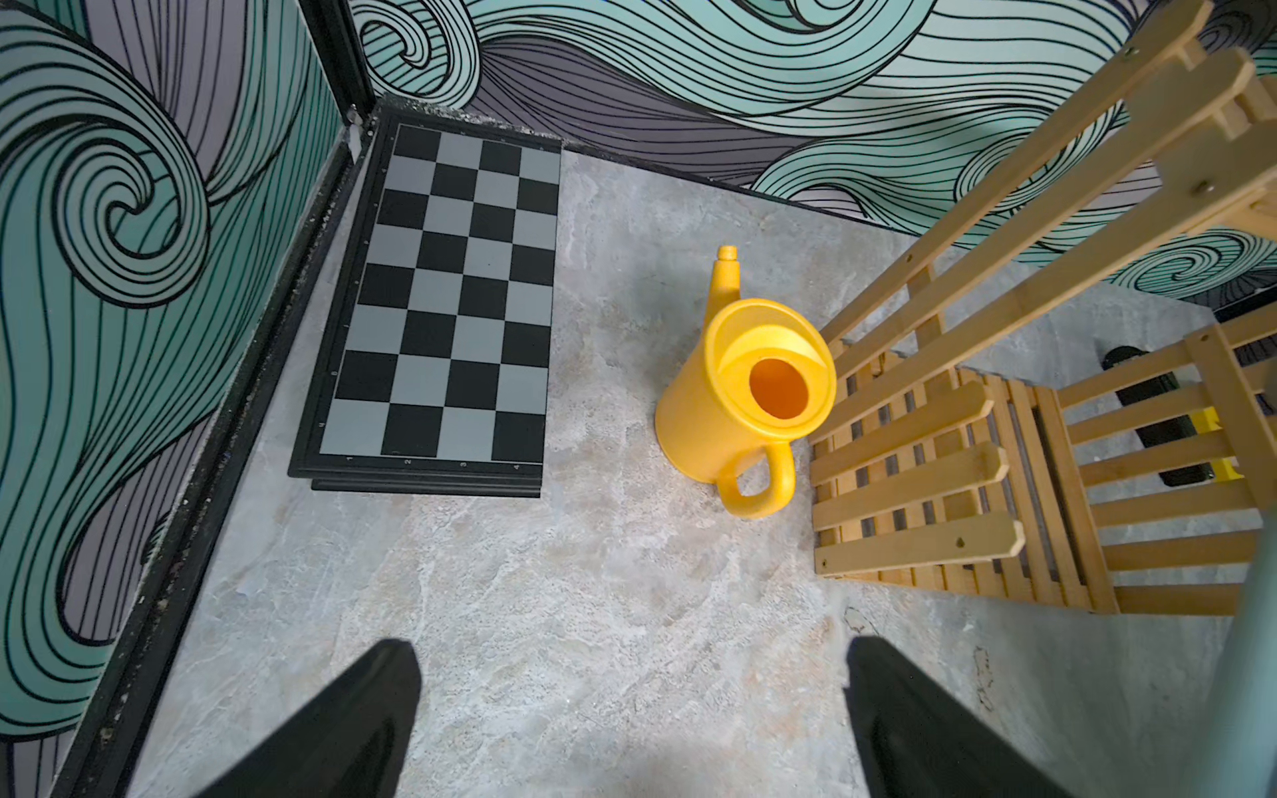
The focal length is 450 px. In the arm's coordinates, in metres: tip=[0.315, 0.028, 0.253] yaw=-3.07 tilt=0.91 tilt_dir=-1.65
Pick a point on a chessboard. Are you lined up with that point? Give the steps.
Chessboard: pixel (423, 417)
Where the gripper would land if lowered straight down: (562, 635)
Gap right in the image ≈ -0.107 m
Gap up in the image ≈ 0.130 m
Image right, in the arm's axes = (cos(yaw), sin(yaw)) = (cos(-3.07), sin(-3.07)) = (-0.997, -0.072)
Image up, in the arm's axes = (-sin(yaw), cos(yaw)) = (0.072, -0.997)
Move = gap right × image right + gap up × image up = -0.107 × (-0.997, -0.072) + 0.130 × (0.072, -0.997) = (0.116, -0.122) m
Goal = tip + move = (0.315, 0.028) + (0.116, -0.122) = (0.431, -0.094) m
Length of the move = √(0.116² + (-0.122)²) = 0.168 m
Lined up (within 0.02 m)? 0.168 ≥ 0.02, so no
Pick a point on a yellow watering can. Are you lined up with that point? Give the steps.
Yellow watering can: pixel (747, 397)
Where the gripper would land if lowered straight down: (562, 635)
Gap right in the image ≈ 0.099 m
Gap up in the image ≈ 0.127 m
Image right, in the arm's axes = (cos(yaw), sin(yaw)) = (cos(-3.07), sin(-3.07)) = (-0.997, -0.072)
Image up, in the arm's axes = (-sin(yaw), cos(yaw)) = (0.072, -0.997)
Move = gap right × image right + gap up × image up = 0.099 × (-0.997, -0.072) + 0.127 × (0.072, -0.997) = (-0.090, -0.134) m
Goal = tip + move = (0.315, 0.028) + (-0.090, -0.134) = (0.225, -0.106) m
Length of the move = √((-0.090)² + (-0.134)²) = 0.161 m
Lined up (within 0.02 m)? 0.161 ≥ 0.02, so no
